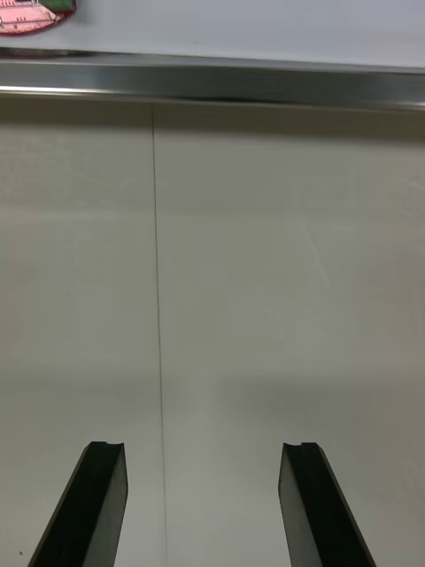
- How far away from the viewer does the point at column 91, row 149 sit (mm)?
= 155
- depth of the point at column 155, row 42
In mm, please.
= 145
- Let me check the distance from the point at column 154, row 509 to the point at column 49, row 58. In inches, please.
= 8.7
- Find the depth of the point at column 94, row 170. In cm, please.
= 15.7
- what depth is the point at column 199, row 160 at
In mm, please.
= 154
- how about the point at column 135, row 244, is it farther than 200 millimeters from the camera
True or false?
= false
